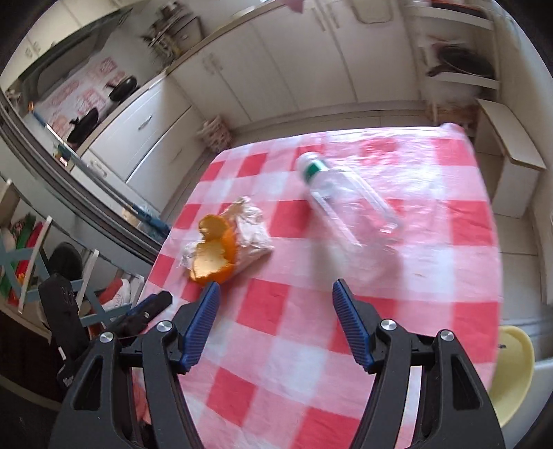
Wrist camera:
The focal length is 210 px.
Can you measure the bottle at column 345, row 193 to the surface at column 155, row 333? Report lengths in centimeters. -> about 23.9 centimeters
Is the surface at column 155, row 333 at less than 4 centimeters from the camera? -> nope
depth from camera for the surface at column 275, row 129
Report lengths in centimeters. -> about 130.3 centimeters
Need depth of the bottle at column 345, row 193 from the camera. Report lengths in centimeters. -> about 24.7 centimeters
Depth reading at the surface at column 359, row 331? Report lengths in centimeters. -> about 7.7 centimeters
Say which is nearer to the lens: the surface at column 430, row 289 or the surface at column 249, row 220. -> the surface at column 430, row 289
How far apart are the surface at column 249, row 220 and the surface at column 275, row 129 in real space, point to point? Report lengths in centimeters. -> about 123.5 centimeters
How far is the surface at column 208, row 107 from me, looking through this camera? Report lengths in centimeters. -> about 128.8 centimeters
